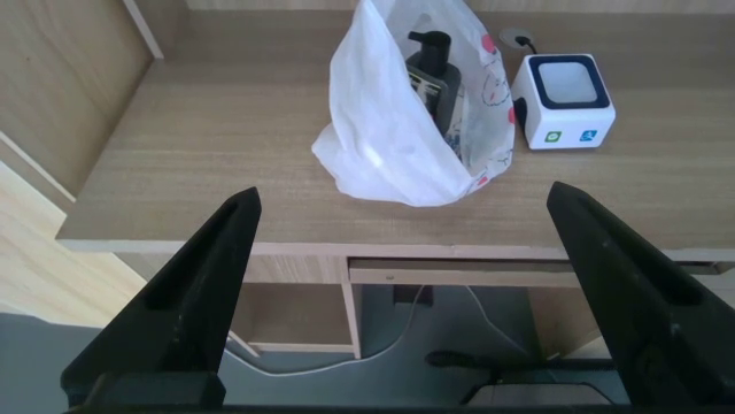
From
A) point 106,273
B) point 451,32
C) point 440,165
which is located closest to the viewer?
point 440,165

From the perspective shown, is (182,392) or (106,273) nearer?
(182,392)

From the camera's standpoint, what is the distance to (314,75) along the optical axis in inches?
22.64

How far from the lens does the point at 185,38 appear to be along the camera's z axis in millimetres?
627

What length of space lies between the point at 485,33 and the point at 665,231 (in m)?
0.327

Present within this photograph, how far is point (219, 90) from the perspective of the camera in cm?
55.4

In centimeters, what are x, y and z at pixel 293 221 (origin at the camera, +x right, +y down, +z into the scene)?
(-8.3, 0.6, 42.8)

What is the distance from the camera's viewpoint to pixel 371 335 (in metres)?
1.069

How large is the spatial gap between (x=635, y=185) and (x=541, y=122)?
140 millimetres

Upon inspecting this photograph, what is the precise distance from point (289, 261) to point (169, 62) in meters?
0.378

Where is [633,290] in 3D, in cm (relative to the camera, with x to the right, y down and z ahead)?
(6.1, 1.7, 8.8)

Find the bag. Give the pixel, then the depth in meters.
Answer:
(402, 115), 0.384 meters

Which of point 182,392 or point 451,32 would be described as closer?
point 182,392

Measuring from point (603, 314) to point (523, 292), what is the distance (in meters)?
1.120

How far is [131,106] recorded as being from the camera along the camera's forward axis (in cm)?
53.3

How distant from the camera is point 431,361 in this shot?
1.029 m

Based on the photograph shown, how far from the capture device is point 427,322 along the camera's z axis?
1088 mm

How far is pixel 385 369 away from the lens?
1.021m
